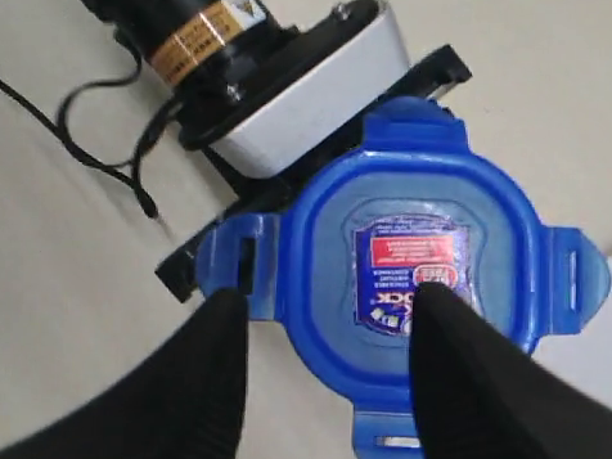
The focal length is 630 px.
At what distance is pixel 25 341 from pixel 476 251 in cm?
27.5

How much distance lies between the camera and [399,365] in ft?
0.666

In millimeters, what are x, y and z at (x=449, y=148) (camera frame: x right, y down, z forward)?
(48, -27, 212)

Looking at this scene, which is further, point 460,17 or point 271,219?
point 460,17

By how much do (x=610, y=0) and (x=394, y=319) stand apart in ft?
1.036

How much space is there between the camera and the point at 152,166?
0.386 metres

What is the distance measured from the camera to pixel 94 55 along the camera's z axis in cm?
39.9

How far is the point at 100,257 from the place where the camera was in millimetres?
376

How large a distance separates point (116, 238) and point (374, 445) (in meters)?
0.225

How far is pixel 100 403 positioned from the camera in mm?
77

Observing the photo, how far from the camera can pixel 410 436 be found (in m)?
0.209

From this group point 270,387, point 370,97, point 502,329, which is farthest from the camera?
point 270,387

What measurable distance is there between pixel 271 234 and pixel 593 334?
24.2 cm

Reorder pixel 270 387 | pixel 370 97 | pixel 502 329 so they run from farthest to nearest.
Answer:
pixel 270 387 → pixel 370 97 → pixel 502 329

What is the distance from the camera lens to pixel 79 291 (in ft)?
1.222

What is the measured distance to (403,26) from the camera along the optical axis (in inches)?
15.83

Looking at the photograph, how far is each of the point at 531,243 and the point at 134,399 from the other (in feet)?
0.516

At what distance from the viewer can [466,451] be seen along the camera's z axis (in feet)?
0.290

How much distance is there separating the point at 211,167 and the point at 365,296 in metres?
0.206

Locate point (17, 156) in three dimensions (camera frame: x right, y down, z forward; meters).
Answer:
(-0.176, -0.045, 0.387)

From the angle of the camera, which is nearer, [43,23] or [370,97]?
[370,97]

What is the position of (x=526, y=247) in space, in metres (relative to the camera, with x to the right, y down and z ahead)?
(0.070, 0.006, 0.204)
